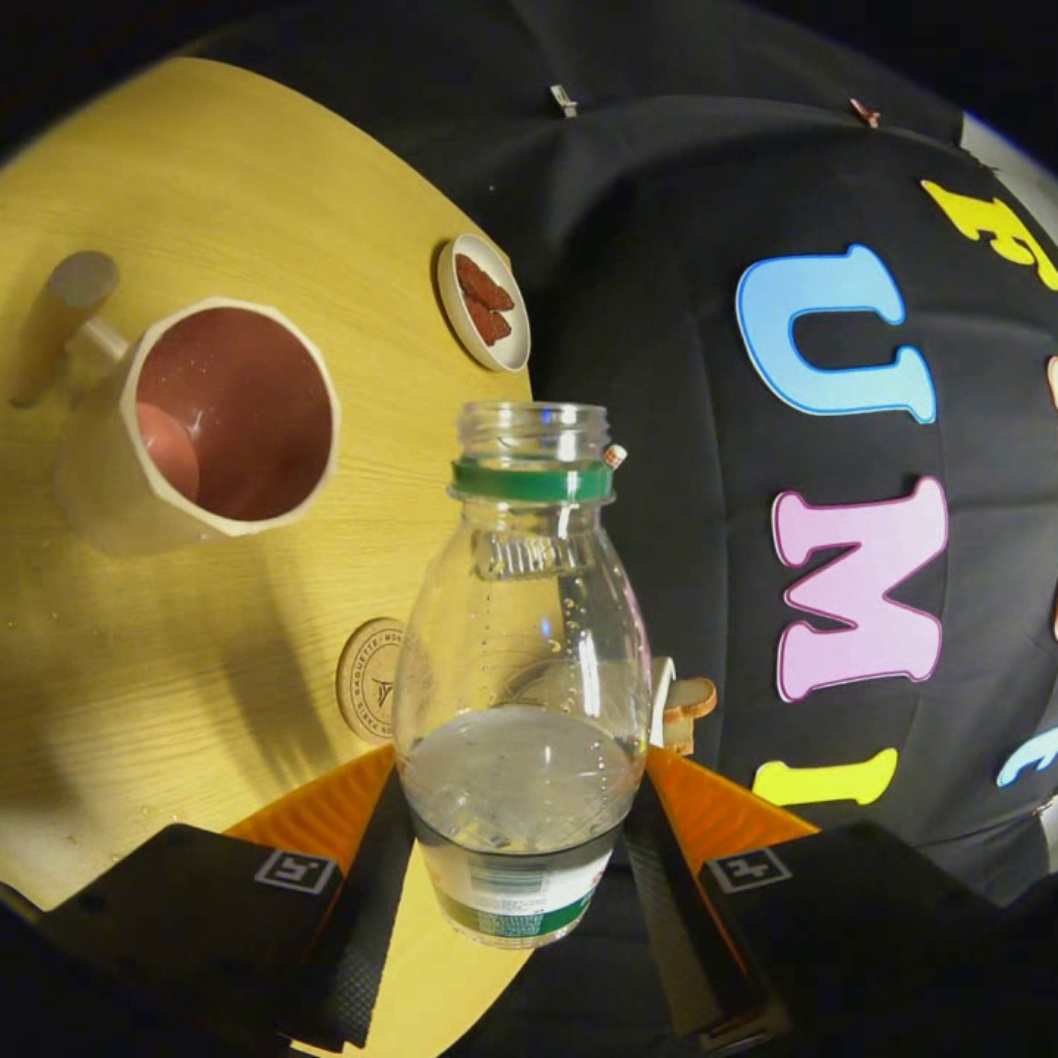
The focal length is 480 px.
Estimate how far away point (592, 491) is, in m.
0.09
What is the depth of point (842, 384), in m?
0.52
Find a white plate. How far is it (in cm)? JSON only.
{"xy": [509, 350], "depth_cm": 57.6}
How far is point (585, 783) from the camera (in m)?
0.09
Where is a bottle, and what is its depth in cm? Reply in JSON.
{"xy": [522, 670], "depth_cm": 9.2}
